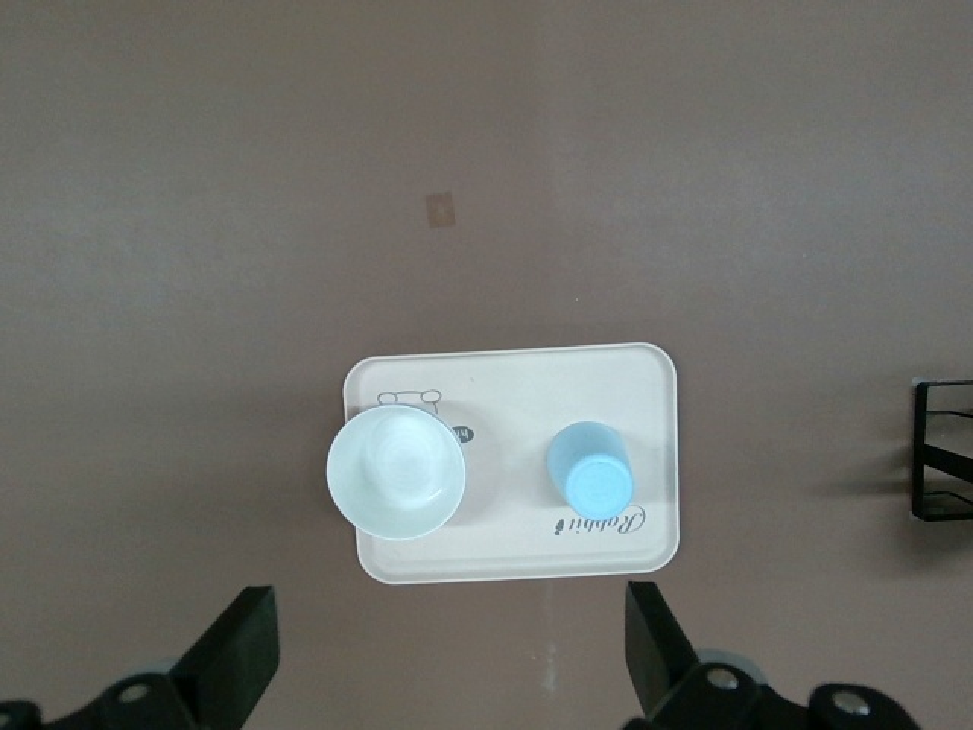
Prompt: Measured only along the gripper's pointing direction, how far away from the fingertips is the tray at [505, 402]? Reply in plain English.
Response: About 38.8 cm, forward only.

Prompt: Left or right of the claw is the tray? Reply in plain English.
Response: Right, judging by the image.

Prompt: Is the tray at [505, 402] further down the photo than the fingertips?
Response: No.

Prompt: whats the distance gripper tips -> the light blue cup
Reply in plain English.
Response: The gap is 31.9 cm.

